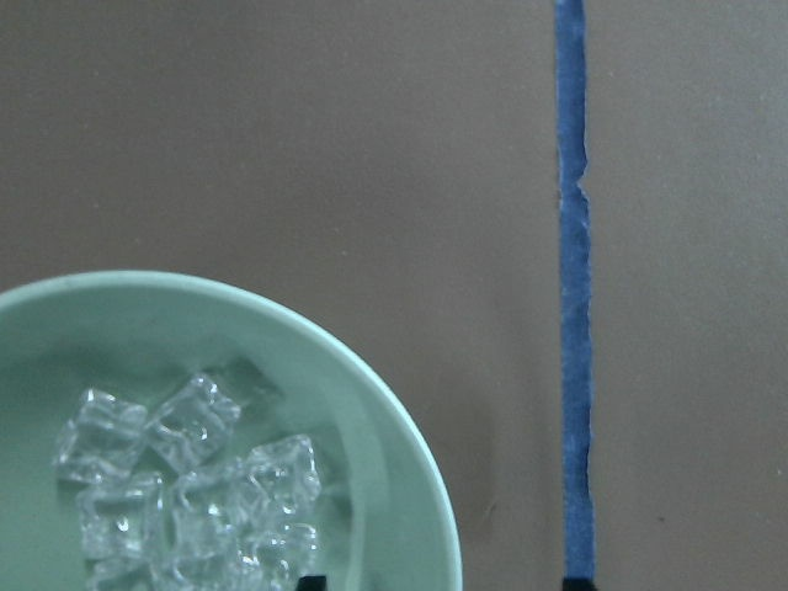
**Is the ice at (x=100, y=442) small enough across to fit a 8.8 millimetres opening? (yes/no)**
no

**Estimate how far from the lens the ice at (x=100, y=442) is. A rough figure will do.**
16 centimetres

